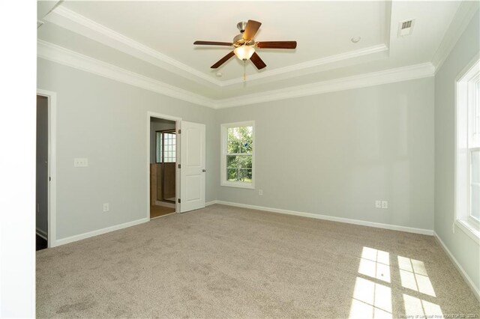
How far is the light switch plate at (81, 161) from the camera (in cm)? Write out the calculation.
Endpoints: (73, 162), (88, 162)
Actual size ≈ 21.7 cm
Size in the image = 88 - 73 = 15 px
Focal length ≈ 230 px
Distance = focal length · actual size / size in the image = 230 · 21.7 / 15 = 332.7 cm
